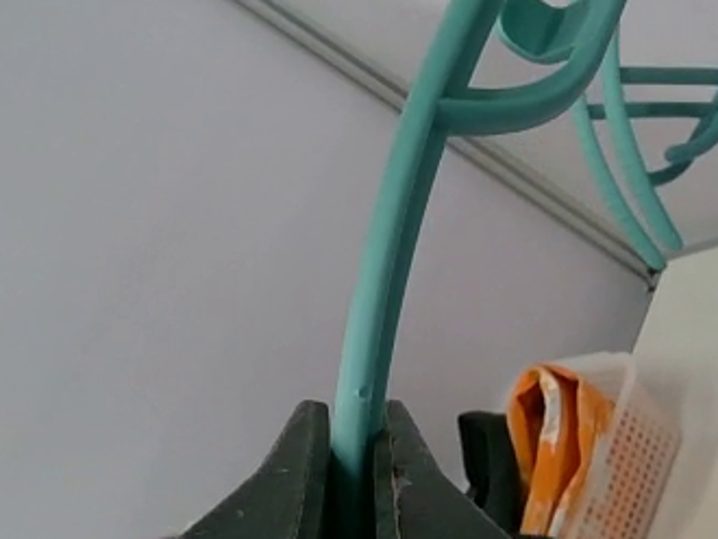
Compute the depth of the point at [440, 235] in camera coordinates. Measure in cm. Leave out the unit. 108.4
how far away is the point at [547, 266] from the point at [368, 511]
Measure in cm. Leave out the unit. 107.0
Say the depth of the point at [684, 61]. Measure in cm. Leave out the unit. 82.1
